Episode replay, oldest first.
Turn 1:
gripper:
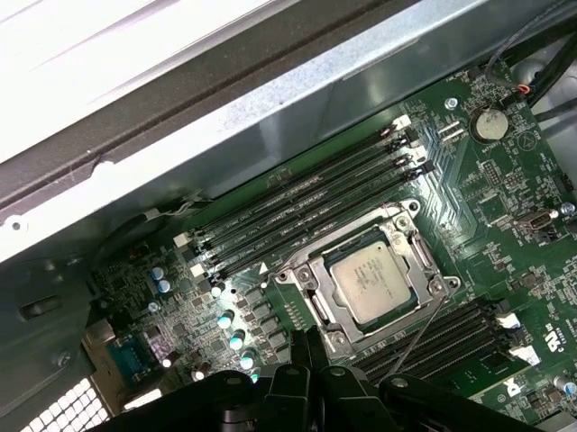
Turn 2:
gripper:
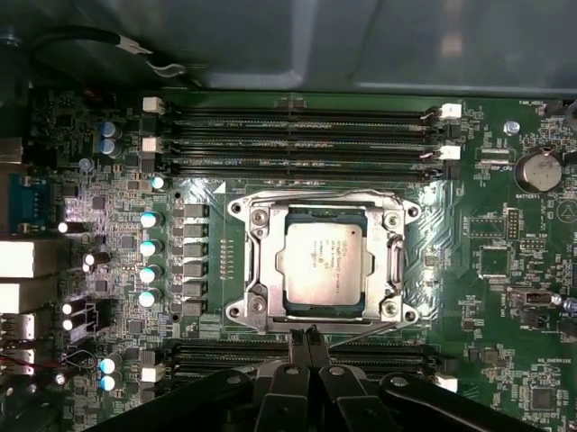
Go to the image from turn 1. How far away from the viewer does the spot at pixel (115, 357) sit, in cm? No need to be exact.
22 centimeters from the camera.

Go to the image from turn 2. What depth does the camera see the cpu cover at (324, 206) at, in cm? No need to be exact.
Somewhere near 19 centimeters.

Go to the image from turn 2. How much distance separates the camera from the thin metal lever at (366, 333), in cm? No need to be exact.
Around 19 centimeters.

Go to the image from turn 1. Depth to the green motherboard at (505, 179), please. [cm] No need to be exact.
Looks like 23 centimeters.

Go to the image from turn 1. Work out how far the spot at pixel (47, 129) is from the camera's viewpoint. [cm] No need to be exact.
8 centimeters, roughly.

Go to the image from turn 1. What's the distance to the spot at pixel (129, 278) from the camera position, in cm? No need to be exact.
The spot at pixel (129, 278) sits about 23 centimeters away.

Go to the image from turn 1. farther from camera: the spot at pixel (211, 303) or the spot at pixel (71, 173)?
The spot at pixel (211, 303), I'd say.

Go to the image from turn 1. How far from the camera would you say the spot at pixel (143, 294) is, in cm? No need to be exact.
The spot at pixel (143, 294) sits about 23 centimeters away.

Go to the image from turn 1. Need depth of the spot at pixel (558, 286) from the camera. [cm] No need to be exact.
About 23 centimeters from the camera.

